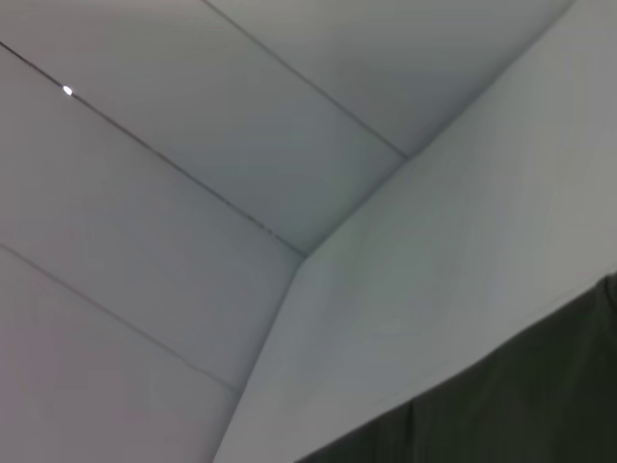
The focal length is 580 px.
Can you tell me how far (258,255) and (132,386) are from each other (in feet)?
1.38

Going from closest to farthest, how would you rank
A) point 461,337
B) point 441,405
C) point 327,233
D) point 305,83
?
1. point 441,405
2. point 461,337
3. point 305,83
4. point 327,233

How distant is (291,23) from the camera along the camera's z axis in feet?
3.34

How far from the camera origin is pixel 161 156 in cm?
132.4

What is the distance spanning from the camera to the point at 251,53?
108.1cm

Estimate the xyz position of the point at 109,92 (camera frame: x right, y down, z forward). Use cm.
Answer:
(-43.5, -29.9, 125.1)

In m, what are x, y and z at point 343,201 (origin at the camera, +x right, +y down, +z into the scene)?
(0.063, -0.068, 1.240)

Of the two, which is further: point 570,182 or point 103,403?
point 103,403

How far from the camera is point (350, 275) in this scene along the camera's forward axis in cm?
96.9

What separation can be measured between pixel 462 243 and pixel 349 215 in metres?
0.61

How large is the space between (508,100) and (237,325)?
2.269ft

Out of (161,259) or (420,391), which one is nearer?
(420,391)

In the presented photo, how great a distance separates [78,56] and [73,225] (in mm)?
358

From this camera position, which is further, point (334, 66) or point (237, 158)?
point (237, 158)

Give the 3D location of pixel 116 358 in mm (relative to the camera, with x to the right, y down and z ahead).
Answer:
(-351, 222, 1045)

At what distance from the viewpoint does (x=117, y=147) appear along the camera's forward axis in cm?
128.9

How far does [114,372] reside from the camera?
1.03 m

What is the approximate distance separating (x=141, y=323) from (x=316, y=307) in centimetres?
33.9

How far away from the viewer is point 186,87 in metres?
1.18

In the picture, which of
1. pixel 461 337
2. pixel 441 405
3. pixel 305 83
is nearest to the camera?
pixel 441 405

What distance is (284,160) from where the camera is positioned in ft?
4.00

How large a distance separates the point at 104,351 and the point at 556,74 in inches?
33.16

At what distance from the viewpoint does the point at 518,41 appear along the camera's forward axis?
36.00 inches
